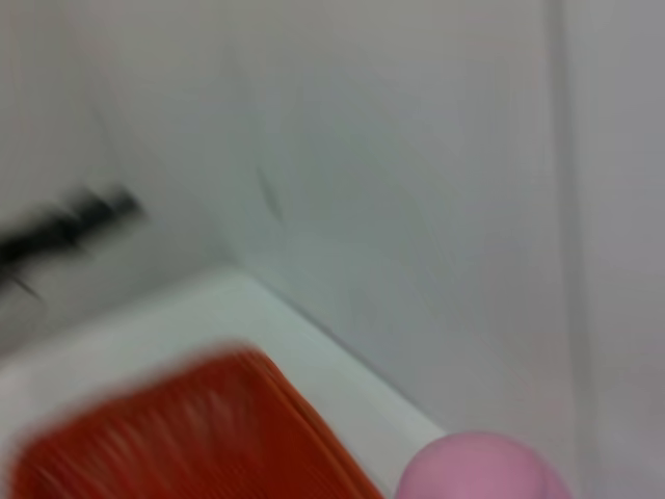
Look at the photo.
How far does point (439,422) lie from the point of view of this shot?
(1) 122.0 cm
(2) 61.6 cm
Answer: (2)
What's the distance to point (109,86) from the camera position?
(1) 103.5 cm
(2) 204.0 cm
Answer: (1)
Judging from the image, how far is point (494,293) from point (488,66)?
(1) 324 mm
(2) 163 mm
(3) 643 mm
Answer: (2)
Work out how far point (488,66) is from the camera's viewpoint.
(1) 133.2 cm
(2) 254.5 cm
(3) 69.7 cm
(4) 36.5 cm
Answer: (4)
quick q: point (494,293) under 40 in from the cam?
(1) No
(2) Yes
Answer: (2)
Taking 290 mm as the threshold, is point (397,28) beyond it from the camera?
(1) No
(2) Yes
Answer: (2)
